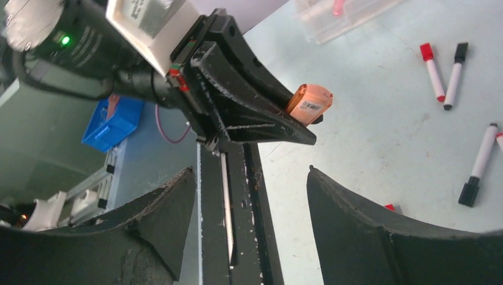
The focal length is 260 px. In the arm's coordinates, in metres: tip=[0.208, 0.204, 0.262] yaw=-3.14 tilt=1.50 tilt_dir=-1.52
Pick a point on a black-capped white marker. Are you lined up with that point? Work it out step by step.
Black-capped white marker: pixel (459, 56)
Spot straight below the gripper: (361, 248)
Error right in the image ≈ 0.190 m
Error up in the image ≈ 0.225 m
Image right, in the arm's axes = (cos(yaw), sin(yaw)) = (cos(-3.14), sin(-3.14)) = (-1.000, -0.002)
Image up, in the arm's axes = (-sin(yaw), cos(yaw)) = (0.002, -1.000)
Move = error right × image right + error up × image up = 0.190 × (-1.000, -0.002) + 0.225 × (0.002, -1.000) = (-0.190, -0.225) m
Target = tip + move = (0.208, 0.204) + (-0.190, -0.225) = (0.018, -0.021) m
Length of the move = √((-0.190)² + (-0.225)²) = 0.294 m
Lined up (within 0.02 m)? 0.294 ≥ 0.02, so no
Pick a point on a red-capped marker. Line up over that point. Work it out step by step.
Red-capped marker: pixel (426, 53)
Spot straight below the gripper: (361, 248)
Error right in the image ≈ 0.160 m
Error up in the image ≈ 0.255 m
Image right, in the arm's axes = (cos(yaw), sin(yaw)) = (cos(-3.14), sin(-3.14)) = (-1.000, -0.002)
Image up, in the arm's axes = (-sin(yaw), cos(yaw)) = (0.002, -1.000)
Move = error right × image right + error up × image up = 0.160 × (-1.000, -0.002) + 0.255 × (0.002, -1.000) = (-0.159, -0.255) m
Target = tip + move = (0.208, 0.204) + (-0.159, -0.255) = (0.049, -0.051) m
Length of the move = √((-0.159)² + (-0.255)²) = 0.301 m
Lined up to begin with (within 0.02 m)? 0.301 ≥ 0.02, so no
